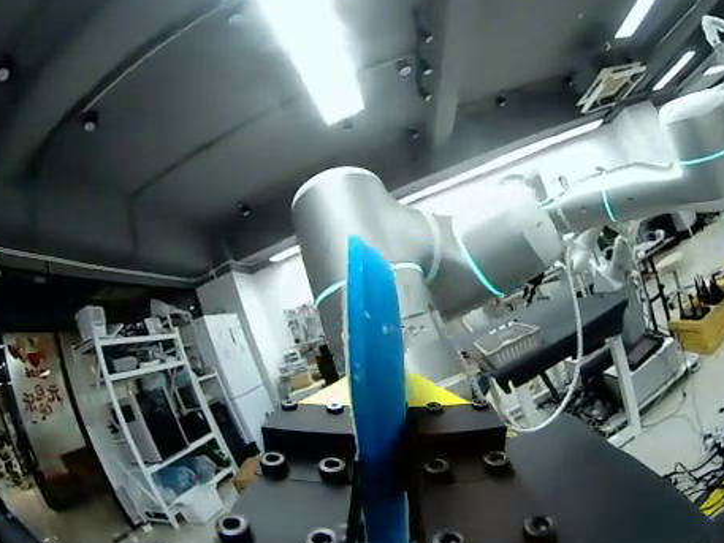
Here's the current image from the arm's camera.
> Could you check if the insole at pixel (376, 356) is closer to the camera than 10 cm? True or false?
true
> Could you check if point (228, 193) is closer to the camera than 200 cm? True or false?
false
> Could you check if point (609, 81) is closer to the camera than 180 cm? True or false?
false
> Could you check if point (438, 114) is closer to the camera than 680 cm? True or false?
true
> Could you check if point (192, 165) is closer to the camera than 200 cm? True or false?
false
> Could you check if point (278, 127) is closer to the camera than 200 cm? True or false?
false
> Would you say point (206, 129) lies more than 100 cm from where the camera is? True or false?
true
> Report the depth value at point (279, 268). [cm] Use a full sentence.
Measured from the camera, point (279, 268) is 523 cm away.
